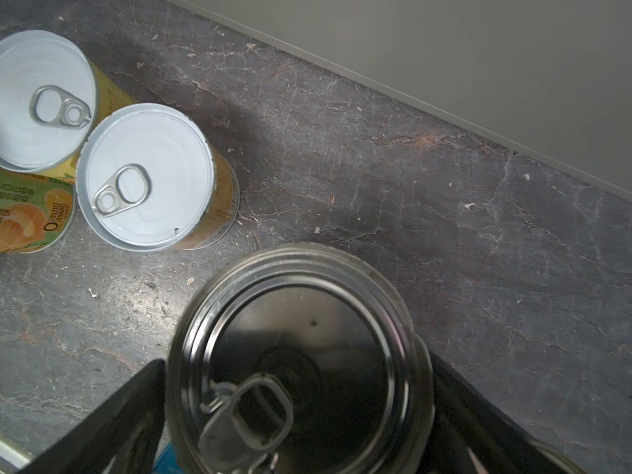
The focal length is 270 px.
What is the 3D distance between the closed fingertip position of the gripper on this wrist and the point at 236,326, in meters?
0.03

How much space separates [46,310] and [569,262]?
0.39 metres

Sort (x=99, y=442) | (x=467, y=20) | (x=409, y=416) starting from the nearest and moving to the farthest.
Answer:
(x=99, y=442), (x=409, y=416), (x=467, y=20)

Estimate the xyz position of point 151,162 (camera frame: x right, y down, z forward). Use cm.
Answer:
(-8.9, -3.8, 13.5)

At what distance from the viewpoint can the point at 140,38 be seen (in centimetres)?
19.4

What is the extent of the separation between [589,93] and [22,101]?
300mm

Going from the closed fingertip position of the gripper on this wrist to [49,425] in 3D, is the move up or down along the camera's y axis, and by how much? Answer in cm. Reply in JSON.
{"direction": "down", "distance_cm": 8.3}

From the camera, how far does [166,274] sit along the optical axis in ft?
0.63

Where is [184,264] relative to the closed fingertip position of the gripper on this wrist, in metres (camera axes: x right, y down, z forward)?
(-0.090, -0.028, 0.096)

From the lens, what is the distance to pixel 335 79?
7.97 inches

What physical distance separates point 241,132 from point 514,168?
205mm

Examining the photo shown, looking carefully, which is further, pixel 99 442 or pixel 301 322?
pixel 301 322

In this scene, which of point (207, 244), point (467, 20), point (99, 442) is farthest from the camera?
point (207, 244)

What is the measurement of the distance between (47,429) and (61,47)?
0.799 ft

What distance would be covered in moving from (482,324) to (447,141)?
0.13 m

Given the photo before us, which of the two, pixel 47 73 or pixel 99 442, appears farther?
pixel 47 73

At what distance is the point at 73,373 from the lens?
0.607 feet

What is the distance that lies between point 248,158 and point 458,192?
0.521 ft

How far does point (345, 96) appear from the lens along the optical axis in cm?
20.3

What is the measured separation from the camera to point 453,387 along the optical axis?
0.08m

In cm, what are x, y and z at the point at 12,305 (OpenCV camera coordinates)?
(-23.1, 4.9, 18.3)

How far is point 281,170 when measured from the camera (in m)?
0.20

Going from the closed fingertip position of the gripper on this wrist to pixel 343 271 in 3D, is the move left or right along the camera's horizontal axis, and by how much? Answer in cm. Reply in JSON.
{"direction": "right", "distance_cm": 1.8}

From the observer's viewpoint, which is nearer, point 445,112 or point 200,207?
point 200,207

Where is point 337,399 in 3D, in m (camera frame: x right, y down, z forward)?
(0.006, 0.048, 0.087)

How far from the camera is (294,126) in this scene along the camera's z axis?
200mm

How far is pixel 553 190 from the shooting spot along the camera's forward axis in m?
0.21
